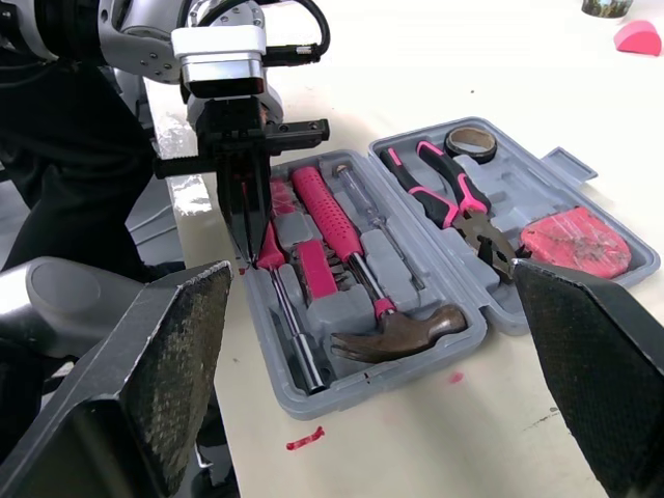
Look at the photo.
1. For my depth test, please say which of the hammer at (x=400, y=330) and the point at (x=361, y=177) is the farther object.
The point at (x=361, y=177)
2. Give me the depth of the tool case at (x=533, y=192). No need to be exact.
0.31 metres
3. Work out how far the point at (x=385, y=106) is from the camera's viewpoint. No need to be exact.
0.42 metres
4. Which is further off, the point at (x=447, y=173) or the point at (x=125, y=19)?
The point at (x=447, y=173)
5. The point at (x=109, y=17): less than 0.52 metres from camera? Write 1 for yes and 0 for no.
1
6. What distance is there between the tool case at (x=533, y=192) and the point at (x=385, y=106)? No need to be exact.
0.18 metres
